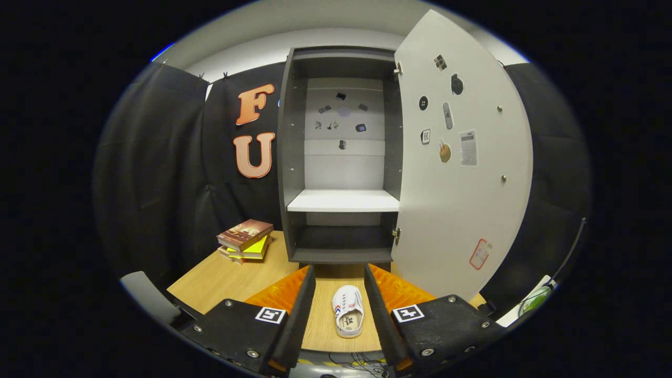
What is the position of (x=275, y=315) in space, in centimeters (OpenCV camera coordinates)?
(-3.4, 7.1, 6.3)

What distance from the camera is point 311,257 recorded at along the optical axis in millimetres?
508

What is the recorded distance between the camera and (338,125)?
0.680m

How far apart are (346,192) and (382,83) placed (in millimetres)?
612

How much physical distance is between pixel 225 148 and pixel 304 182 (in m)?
0.662

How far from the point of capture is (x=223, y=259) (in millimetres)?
584

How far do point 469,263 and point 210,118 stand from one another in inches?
57.08

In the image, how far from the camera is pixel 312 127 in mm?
681

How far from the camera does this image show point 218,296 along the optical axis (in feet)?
1.183

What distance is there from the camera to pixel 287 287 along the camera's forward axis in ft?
0.345

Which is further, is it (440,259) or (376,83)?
(376,83)

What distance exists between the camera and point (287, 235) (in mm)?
475

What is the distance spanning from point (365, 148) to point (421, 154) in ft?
1.281

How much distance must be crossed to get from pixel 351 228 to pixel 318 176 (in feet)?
0.949

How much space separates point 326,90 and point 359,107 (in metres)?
0.182

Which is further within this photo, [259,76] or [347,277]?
[259,76]

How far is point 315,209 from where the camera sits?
0.472 metres

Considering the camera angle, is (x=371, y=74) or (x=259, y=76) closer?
(x=371, y=74)

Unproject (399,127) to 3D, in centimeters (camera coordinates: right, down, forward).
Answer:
(18.4, -24.7, 47.9)

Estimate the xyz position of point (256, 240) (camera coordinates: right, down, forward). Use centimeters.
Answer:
(-35.8, 21.8, 65.5)

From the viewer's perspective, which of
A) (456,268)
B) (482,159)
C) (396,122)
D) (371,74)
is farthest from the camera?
(371,74)

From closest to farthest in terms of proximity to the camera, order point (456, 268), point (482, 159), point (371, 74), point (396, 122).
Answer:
1. point (482, 159)
2. point (456, 268)
3. point (396, 122)
4. point (371, 74)

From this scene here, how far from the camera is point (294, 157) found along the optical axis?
1.819 ft
